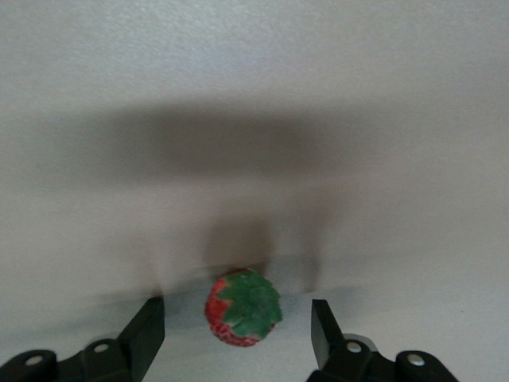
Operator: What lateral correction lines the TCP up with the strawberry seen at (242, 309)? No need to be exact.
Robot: Right: 5 mm
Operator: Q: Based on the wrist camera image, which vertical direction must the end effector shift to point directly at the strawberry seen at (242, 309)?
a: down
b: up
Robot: b
